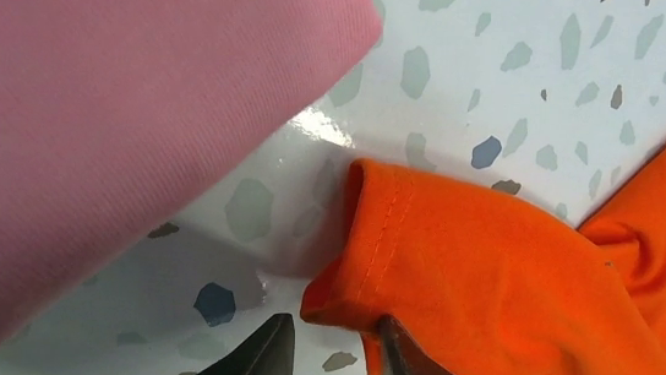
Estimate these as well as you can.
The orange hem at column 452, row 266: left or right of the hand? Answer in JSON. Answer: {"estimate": "right"}
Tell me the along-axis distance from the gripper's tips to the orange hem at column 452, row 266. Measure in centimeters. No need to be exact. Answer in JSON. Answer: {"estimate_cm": 3}
